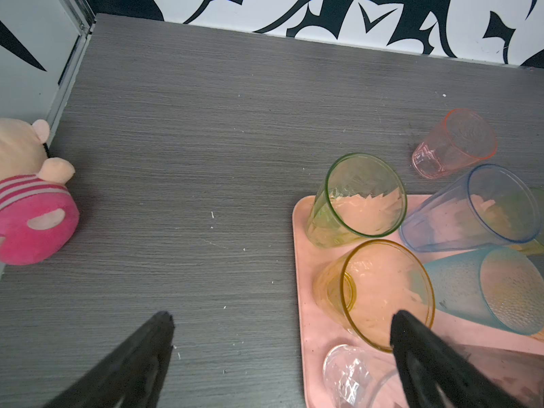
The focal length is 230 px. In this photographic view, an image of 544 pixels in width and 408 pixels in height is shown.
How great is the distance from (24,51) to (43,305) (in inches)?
15.00

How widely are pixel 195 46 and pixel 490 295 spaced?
581mm

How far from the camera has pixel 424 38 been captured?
1.705 ft

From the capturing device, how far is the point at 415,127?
0.443 meters

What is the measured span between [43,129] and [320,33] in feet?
1.771

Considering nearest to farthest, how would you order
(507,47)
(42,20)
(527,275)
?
(527,275) → (42,20) → (507,47)

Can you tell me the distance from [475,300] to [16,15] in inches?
28.79

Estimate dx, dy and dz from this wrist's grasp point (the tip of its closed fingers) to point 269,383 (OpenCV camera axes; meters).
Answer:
(-0.005, 0.155, 0.187)

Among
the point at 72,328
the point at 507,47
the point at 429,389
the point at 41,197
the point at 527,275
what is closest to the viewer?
the point at 429,389

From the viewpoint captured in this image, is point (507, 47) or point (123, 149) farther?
point (507, 47)

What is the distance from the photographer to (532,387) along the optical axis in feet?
0.649

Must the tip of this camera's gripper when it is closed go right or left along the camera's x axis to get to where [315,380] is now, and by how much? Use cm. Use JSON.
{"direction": "right", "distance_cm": 5.1}

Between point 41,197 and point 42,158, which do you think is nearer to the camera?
point 41,197

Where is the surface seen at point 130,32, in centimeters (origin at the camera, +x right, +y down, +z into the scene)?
(-28.0, -31.8, 44.7)

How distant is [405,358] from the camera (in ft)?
0.278

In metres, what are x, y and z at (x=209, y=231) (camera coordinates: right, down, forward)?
(-0.089, 0.036, 0.334)

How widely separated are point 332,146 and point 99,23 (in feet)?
1.674

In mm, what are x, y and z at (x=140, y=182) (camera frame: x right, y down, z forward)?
(-197, -31, 347)

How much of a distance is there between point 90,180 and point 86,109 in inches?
4.93

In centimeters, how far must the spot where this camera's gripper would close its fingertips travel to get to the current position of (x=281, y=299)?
23.0

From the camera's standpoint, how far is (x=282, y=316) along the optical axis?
0.307 metres

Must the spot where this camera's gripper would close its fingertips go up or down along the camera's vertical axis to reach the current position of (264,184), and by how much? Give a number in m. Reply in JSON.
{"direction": "up", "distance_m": 0.078}

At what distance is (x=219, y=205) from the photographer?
349 millimetres

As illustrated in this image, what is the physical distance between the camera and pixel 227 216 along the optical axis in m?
0.344

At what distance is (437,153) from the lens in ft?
1.169

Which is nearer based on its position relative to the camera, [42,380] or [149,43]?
[42,380]

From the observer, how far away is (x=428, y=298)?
0.191 meters
